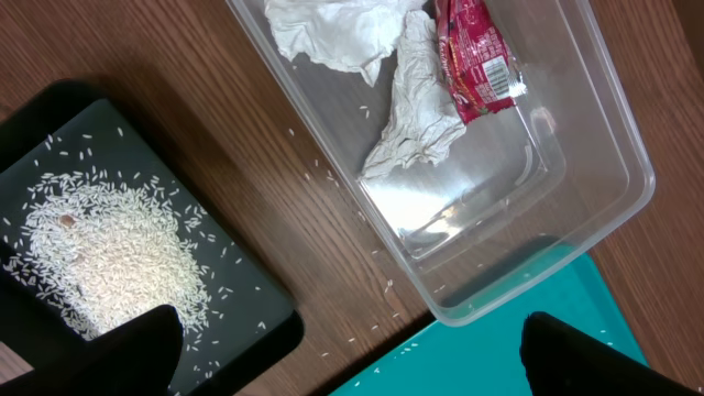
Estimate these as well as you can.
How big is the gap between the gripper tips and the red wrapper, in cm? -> approx. 25.6 cm
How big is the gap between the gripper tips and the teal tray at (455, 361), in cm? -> approx. 33.1 cm
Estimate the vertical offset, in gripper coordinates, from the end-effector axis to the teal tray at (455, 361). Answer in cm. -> 24.7 cm down
